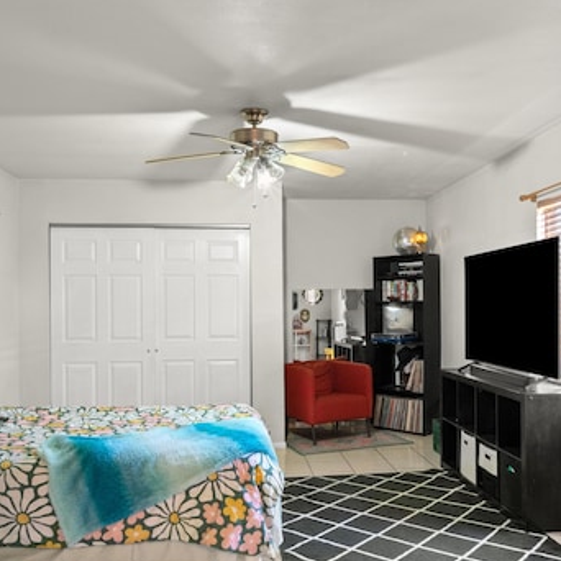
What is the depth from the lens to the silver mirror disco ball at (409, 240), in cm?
614.1
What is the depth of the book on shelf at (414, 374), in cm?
599.2
